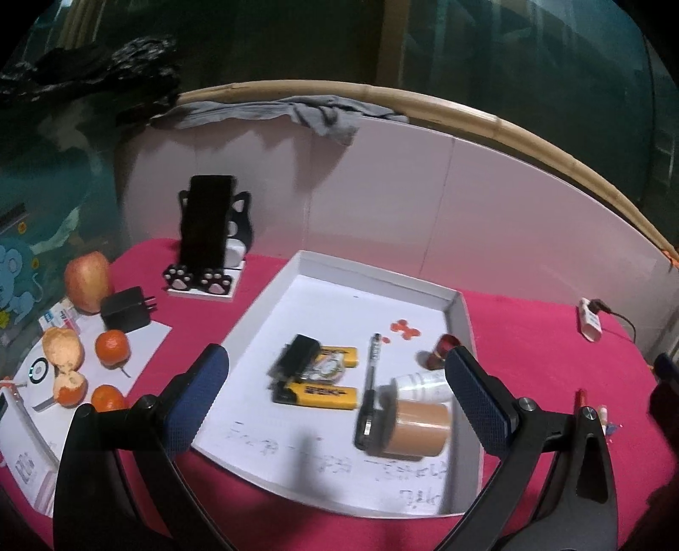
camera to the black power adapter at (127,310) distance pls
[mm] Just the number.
236
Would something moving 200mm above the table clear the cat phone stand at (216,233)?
Yes
